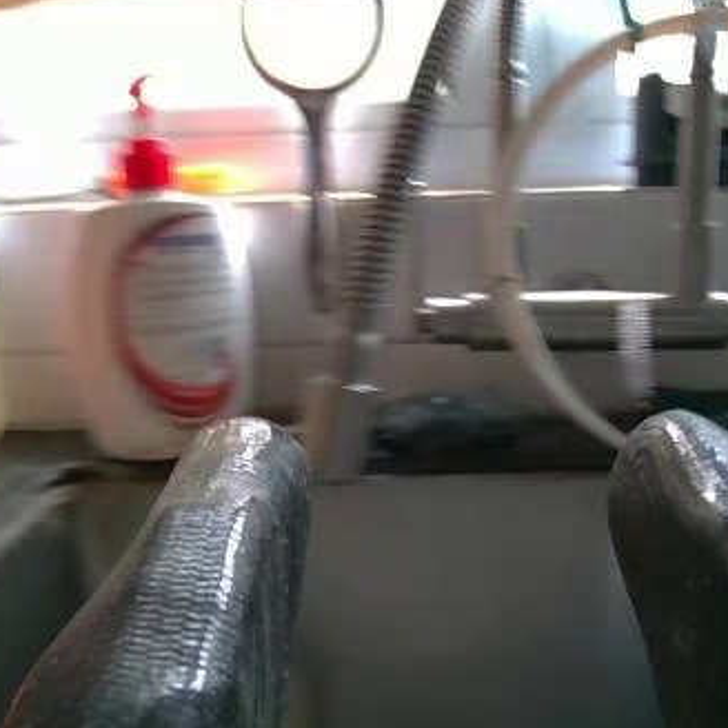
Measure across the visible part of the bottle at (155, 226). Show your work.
True size ~ 17.5 cm
Endpoints: (150, 102), (167, 457)
Apparent size = sqrt((167 - 150)**2 + (457 - 102)**2) = 355 px
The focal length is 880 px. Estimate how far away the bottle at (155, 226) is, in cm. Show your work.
Distance = focal length * true size / apparent size = 880 * 17.5 / 355 = 43.4 cm
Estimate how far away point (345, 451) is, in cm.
28.4
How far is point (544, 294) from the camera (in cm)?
43.7
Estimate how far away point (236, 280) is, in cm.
45.0
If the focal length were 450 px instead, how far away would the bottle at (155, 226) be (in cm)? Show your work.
Distance = focal length * true size / apparent size = 450 * 17.5 / 355 = 22.2 cm
